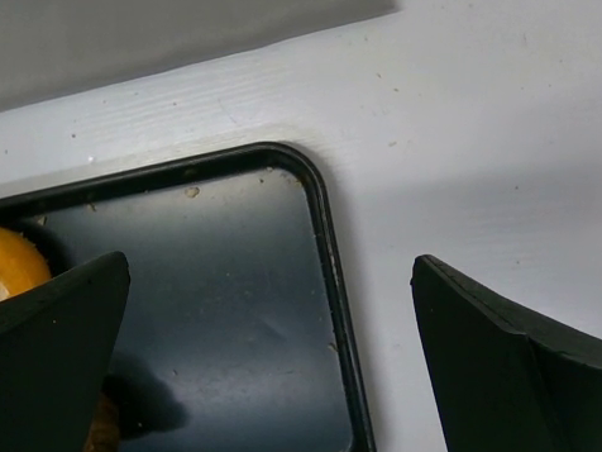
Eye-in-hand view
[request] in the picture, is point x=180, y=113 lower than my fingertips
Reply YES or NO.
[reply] NO
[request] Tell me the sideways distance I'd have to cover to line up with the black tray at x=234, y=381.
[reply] Left: 3.1 centimeters
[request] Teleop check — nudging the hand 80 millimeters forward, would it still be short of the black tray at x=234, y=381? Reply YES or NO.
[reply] NO
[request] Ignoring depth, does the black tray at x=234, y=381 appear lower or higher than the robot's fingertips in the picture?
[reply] Lower
